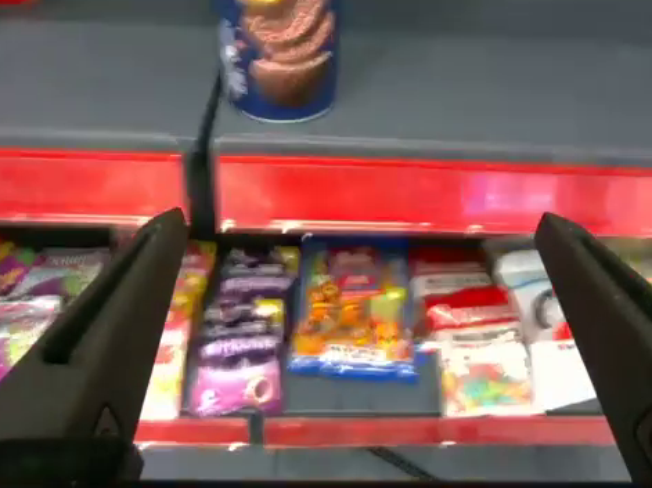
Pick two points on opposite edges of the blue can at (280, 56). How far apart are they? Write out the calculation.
True size ≈ 6.1 cm
Edges: (222, 56), (338, 56)
Size in the image = 338 - 222 = 116 px
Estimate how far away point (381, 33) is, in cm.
33.2
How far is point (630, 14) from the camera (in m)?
0.380
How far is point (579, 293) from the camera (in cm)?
10.6
